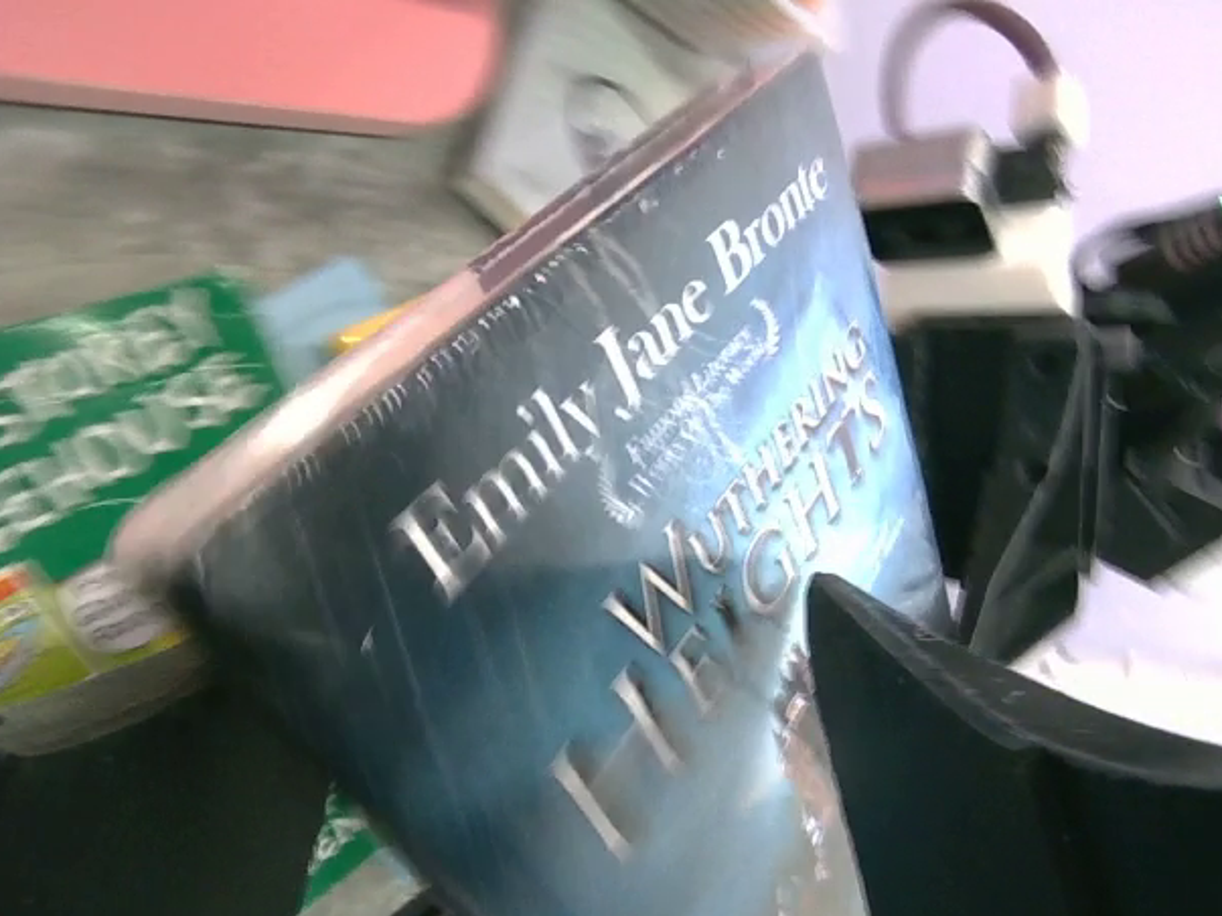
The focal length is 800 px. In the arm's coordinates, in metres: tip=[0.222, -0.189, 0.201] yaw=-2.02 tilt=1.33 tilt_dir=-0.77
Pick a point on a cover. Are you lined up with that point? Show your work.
Cover: at (641, 548)
Spot straight below the gripper: (585, 585)
Gap right in the image ≈ -0.012 m (measured parallel to the ground, though from here the point appears right of the landing spot)
Gap up in the image ≈ 0.002 m
Image right, in the arm's axes = (cos(yaw), sin(yaw)) = (cos(-2.02), sin(-2.02)) = (-0.434, -0.901)
Image up, in the arm's axes = (-sin(yaw), cos(yaw)) = (0.901, -0.434)
Move = gap right · image right + gap up · image up = -0.012 · (-0.434, -0.901) + 0.002 · (0.901, -0.434) = (0.007, 0.010) m
Goal = tip + move = (0.222, -0.189) + (0.007, 0.010) = (0.229, -0.179) m
Distance to move = √(0.007² + 0.010²) = 0.012 m
Lined up (within 0.02 m)? 0.012 < 0.02, so yes
